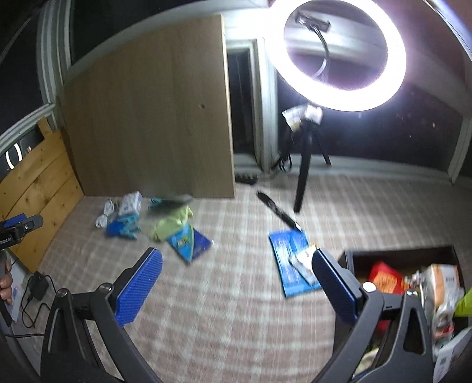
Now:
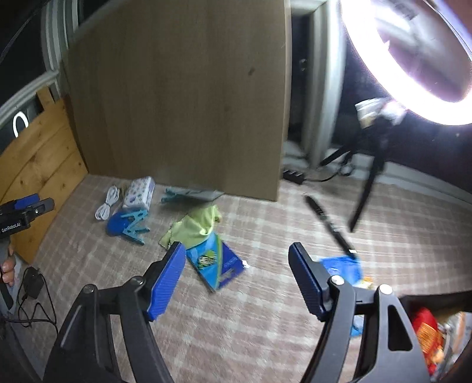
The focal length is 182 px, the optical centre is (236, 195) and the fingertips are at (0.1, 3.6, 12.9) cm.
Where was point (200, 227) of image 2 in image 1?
[177, 221]
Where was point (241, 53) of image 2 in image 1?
[195, 93]
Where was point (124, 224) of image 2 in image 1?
[120, 226]
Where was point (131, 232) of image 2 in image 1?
[126, 231]
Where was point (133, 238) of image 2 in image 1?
[128, 235]
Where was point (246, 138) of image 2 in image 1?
[205, 154]
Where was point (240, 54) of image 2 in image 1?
[195, 93]
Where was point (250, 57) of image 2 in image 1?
[202, 95]
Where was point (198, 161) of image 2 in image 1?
[173, 175]
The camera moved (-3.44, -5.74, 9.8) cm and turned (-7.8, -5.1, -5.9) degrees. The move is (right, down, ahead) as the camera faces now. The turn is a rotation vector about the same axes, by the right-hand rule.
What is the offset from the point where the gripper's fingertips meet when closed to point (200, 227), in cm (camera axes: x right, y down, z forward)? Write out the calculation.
In image 1: (177, 221)
Lens distortion: small
With the camera's turn undone = (177, 221) rotated by (7.8, 5.1, 5.9) degrees = (194, 191)
Disparity in y = 191 - 227 = -36 px
Pixels from centre = 191 - 195 = -4 px
Depth = (focal length * move down - pixels from centre * move ahead) / disparity = (182 * (-5.74) - (-4) * 9.8) / (-36) = (-1044.68 - (-39.2)) / (-36) = -1005.48 / (-36) = 27.9 cm
Right of the camera: about -5.6 cm
Down from the camera: about 5.0 cm
Offset = (right, down, depth) - fingertips = (-5.6, 5.0, 27.9) - (0.1, 3.6, 12.9) = (-5.7, 1.4, 15.0) cm
If I closed now, would that point be between the fingertips? no
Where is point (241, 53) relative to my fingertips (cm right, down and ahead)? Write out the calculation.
In image 1: (195, 93)
Lens distortion: too large to triangulate
Depth: about 18.1 cm
Right of the camera: about 0.6 cm
Down from the camera: about -18.3 cm
Offset = (right, down, depth) - fingertips = (0.6, -18.3, 18.1) - (0.1, 3.6, 12.9) = (0.5, -21.9, 5.2) cm
If I closed now, would that point be between the fingertips? no
